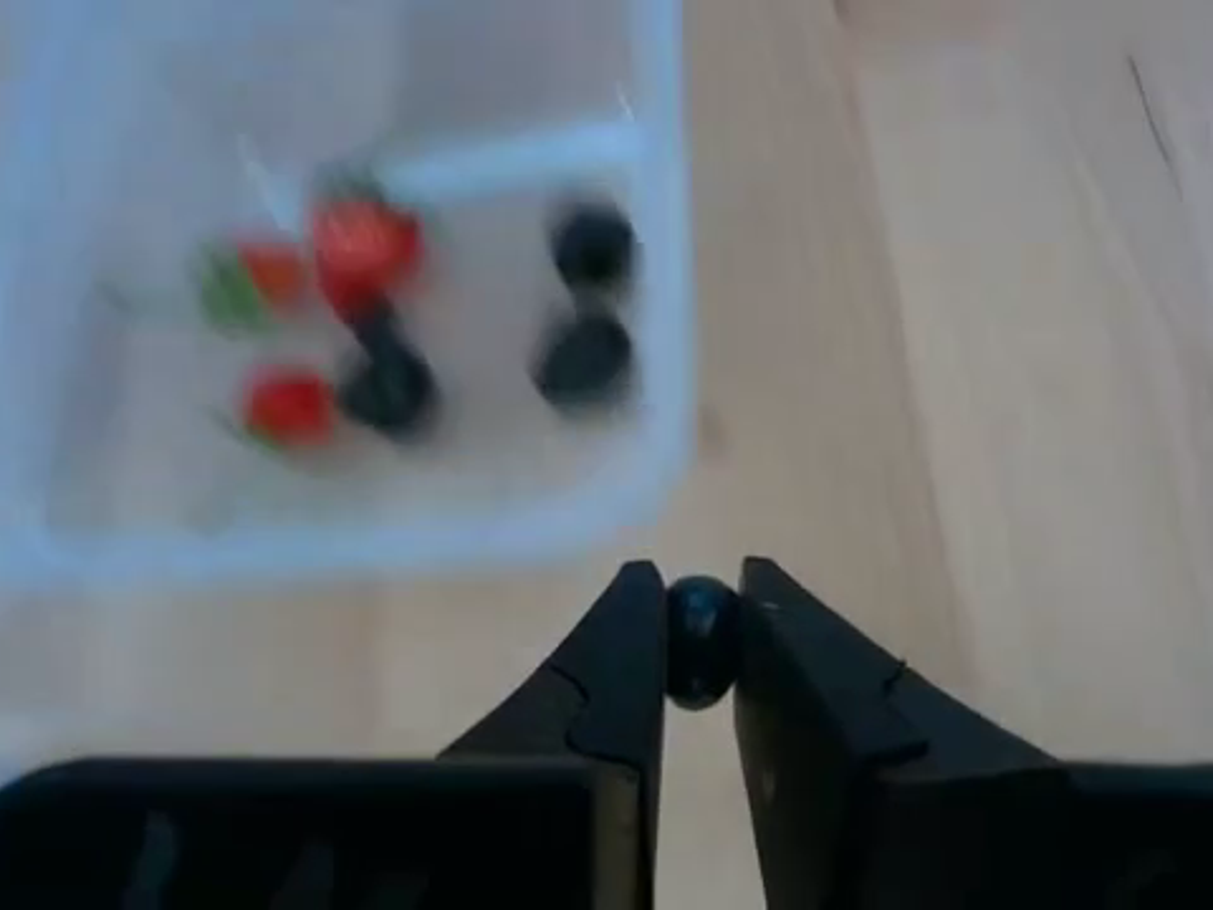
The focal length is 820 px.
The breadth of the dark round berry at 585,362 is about 0.027 m.
